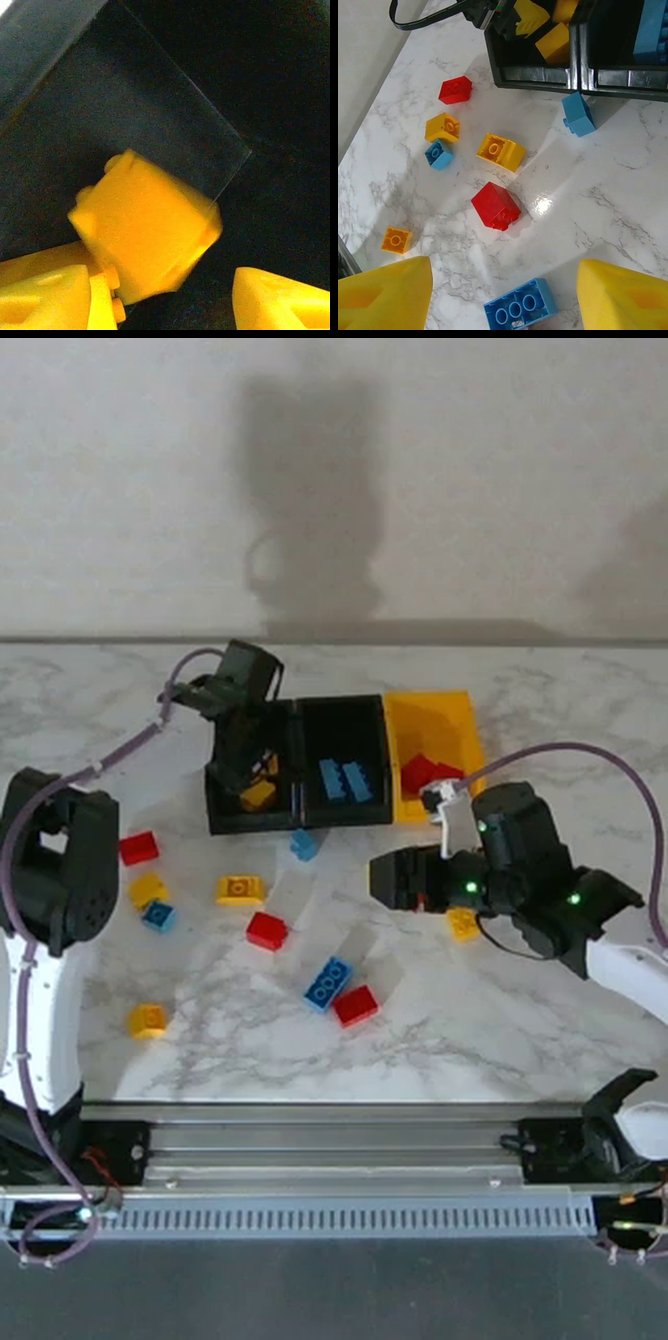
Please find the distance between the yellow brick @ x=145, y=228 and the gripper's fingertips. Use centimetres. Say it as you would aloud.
Two centimetres.
